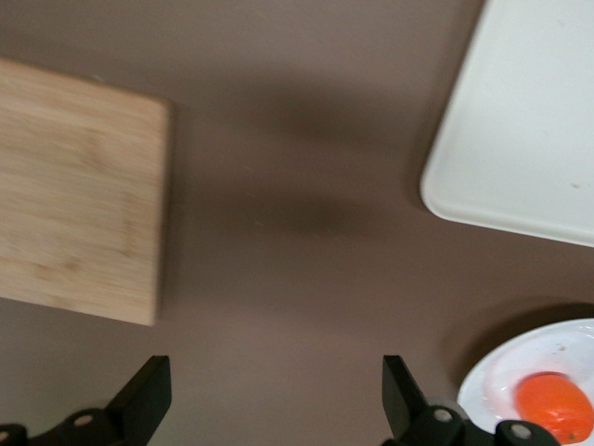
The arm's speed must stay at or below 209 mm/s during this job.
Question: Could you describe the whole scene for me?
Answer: A brownish surface is seen from above, with a wooden board on the left and a white tray with rounded corners at the upper right. A white plate holding a shiny orange-red, tomato-like item sits at the lower right. Two black gripper fingers reach in from the bottom edge.

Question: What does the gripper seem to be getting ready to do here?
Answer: It may be about to handle the round orange-red item on the plate, though nothing has been picked up yet.

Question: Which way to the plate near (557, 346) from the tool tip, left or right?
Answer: Right

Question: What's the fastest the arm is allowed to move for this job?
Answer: 209 mm/s

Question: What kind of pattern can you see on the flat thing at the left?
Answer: It has a light wood grain with faint streaks running across it.

